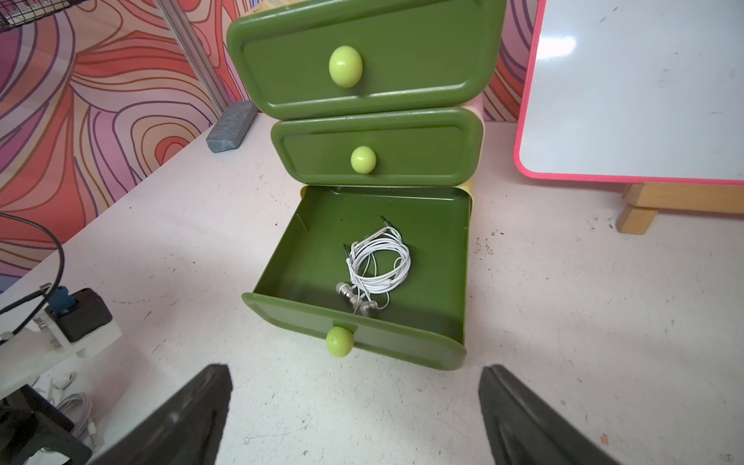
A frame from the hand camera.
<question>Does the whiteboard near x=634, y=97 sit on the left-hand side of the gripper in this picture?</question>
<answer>No</answer>
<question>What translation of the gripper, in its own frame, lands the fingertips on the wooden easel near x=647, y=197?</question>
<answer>Right: 0.266 meters; up: 0.007 meters; forward: 0.169 meters</answer>
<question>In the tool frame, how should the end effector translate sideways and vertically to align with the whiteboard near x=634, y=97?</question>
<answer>Right: 0.237 meters; up: 0.084 meters</answer>
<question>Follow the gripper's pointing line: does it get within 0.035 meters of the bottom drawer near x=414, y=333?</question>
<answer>No</answer>
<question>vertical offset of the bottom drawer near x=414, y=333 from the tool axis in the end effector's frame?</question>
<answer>Down: 0.063 meters</answer>
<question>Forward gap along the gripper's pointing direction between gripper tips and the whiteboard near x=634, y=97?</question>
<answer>~0.190 meters</answer>
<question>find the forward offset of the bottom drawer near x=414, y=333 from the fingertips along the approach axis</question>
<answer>~0.081 meters</answer>
